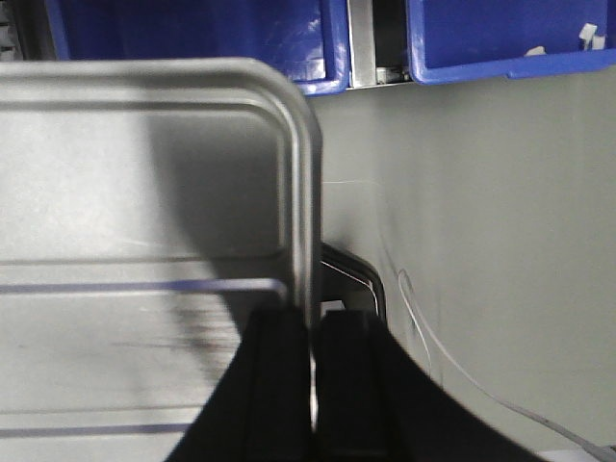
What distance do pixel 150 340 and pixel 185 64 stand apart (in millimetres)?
72

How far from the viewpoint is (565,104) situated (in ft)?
3.051

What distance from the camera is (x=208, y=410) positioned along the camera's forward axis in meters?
0.078

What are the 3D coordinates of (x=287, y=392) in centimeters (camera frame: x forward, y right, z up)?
(8.4, -0.4, -3.1)

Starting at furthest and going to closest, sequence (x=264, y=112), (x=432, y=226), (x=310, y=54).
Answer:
(x=432, y=226) > (x=310, y=54) > (x=264, y=112)

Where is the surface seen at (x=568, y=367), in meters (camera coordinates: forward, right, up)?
(1.007, 0.546, -0.319)

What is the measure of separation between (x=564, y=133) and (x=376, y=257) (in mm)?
438

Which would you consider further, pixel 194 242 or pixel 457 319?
pixel 457 319

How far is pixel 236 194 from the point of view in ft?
0.391

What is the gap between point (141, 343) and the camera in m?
0.129

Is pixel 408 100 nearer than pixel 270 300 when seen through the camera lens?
No

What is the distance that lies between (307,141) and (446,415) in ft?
0.213

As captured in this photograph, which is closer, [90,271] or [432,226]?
[90,271]

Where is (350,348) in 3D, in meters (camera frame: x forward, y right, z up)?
(0.097, 0.009, -0.027)

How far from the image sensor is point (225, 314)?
125 mm

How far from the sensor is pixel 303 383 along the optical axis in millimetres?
87

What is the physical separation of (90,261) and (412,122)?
886 mm

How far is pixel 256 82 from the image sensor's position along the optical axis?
107 mm

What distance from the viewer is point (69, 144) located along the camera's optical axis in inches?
4.55

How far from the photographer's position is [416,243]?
38.46 inches

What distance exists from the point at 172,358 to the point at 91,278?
3.0 cm

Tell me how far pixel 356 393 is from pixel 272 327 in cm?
2.6

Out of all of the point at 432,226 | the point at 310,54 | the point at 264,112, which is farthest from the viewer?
the point at 432,226
